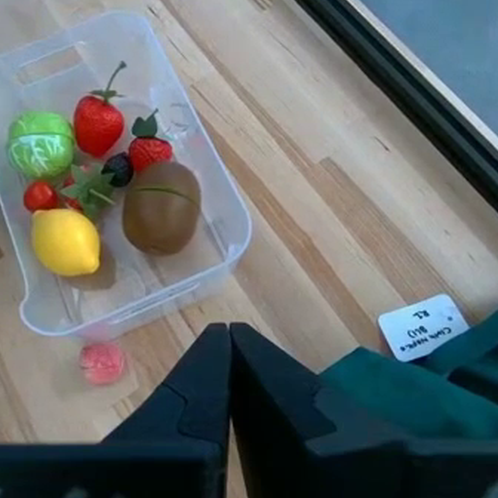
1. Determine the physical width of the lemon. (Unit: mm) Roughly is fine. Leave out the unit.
46
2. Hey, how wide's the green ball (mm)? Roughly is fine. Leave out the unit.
49
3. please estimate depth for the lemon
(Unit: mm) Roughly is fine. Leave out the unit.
323
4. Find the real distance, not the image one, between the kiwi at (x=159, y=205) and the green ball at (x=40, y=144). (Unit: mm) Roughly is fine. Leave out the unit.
108
